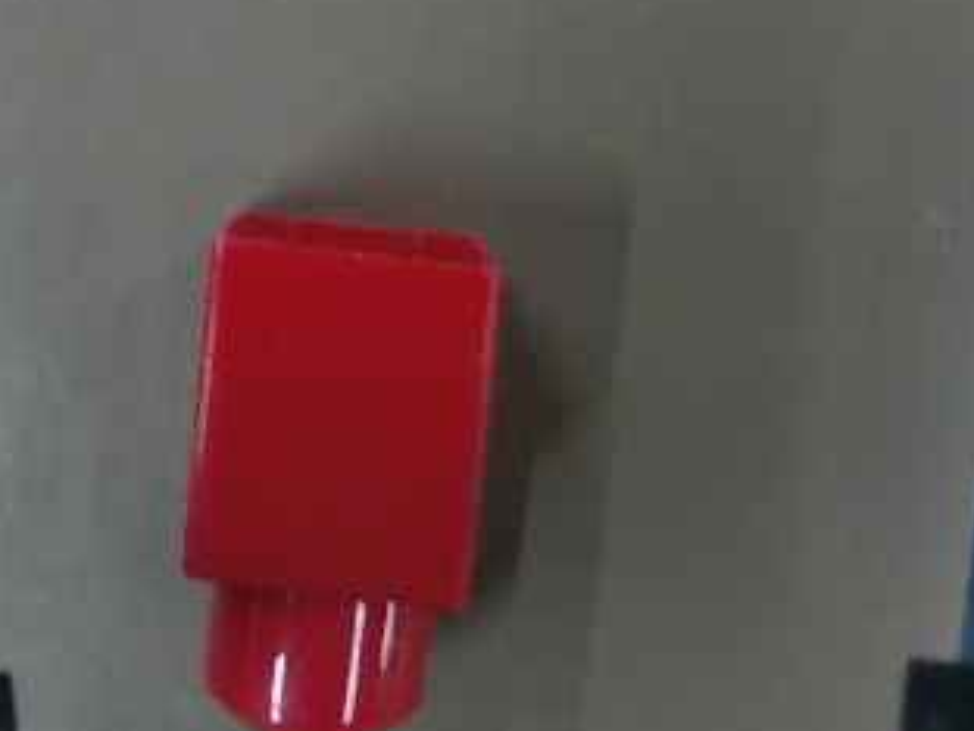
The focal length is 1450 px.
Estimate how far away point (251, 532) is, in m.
0.155
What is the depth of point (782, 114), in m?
0.184
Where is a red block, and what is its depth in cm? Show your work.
Pixel: (332, 504)
Endpoints: (190, 471), (479, 498)
Apparent size = √((479 - 190)² + (498 - 471)²) = 290 px
Physical size ≈ 3.1 cm
Distance from the camera = focal length · physical size / apparent size = 1450 · 3.1 / 290 = 15.5 cm
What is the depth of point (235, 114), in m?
0.185
